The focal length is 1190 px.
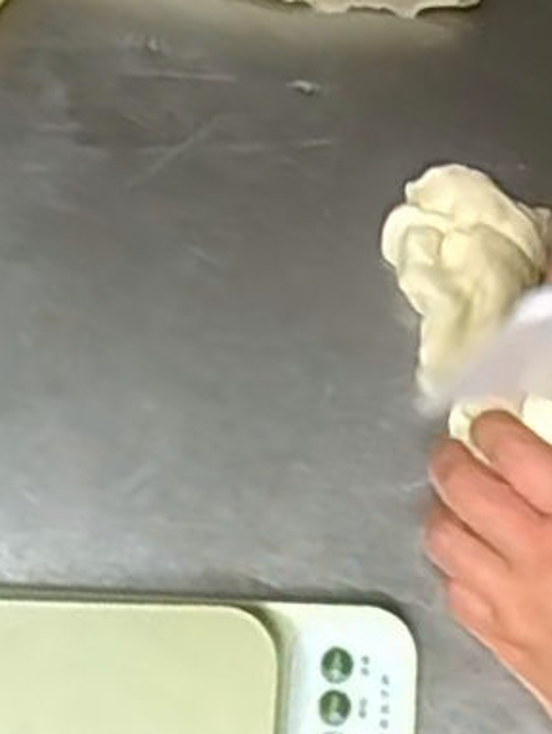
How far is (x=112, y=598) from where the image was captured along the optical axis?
0.492 m

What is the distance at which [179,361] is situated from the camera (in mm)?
525

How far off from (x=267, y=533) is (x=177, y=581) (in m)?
0.040

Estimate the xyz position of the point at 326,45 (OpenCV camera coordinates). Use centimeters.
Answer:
(2.4, -15.6, 56.5)

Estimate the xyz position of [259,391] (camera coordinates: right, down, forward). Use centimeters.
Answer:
(-0.6, 1.0, 52.1)

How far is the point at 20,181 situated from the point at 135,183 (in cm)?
5.2

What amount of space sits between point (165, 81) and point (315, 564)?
0.233m

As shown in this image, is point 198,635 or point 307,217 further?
point 307,217

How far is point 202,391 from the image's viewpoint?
0.521 m

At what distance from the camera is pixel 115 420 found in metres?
0.521

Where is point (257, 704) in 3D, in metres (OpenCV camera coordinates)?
(-0.006, 0.125, 0.472)

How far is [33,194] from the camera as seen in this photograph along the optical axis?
21.64 inches

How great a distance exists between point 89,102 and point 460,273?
198 mm

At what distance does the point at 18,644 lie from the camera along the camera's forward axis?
47.0cm

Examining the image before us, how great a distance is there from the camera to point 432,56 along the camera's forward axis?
55.8 centimetres

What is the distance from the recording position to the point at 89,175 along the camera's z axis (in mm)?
551

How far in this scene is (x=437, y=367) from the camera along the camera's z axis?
0.492 m

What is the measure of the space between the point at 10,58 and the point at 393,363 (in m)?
0.236
